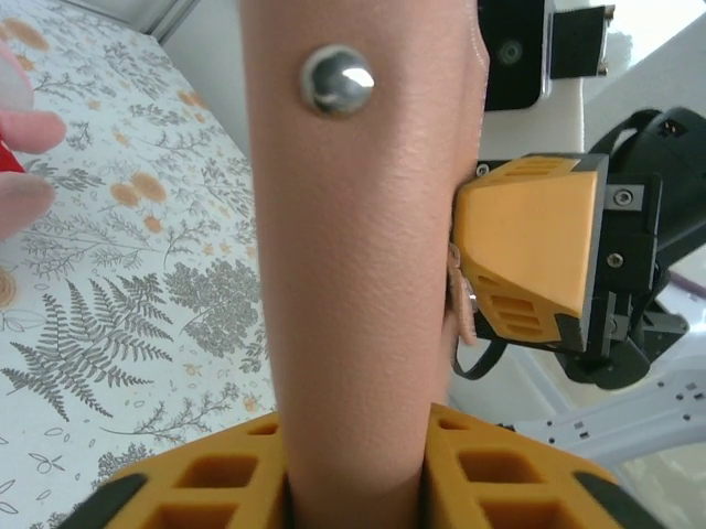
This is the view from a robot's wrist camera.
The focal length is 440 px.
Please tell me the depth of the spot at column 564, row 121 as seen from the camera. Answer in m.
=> 0.162 meters
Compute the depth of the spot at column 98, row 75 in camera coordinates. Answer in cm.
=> 51.8 centimeters
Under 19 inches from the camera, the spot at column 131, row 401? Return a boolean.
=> true
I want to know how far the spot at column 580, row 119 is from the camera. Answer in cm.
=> 16.1 centimeters
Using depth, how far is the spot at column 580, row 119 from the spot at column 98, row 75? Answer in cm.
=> 55.5 centimeters
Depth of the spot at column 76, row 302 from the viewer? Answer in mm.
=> 324 millimeters
